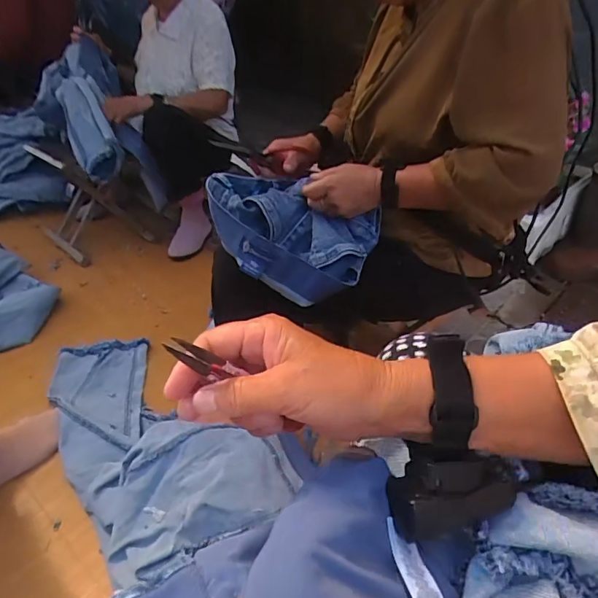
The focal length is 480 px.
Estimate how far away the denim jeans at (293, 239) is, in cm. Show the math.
Edge pixels: (205, 181), (369, 254)
Real span ≈ 27.9 cm
Apparent span = √((369 − 205)² + (254 − 181)²) = 180 px
Distance = focal length × real span / apparent span = 480 × 27.9 / 180 = 74.4 cm
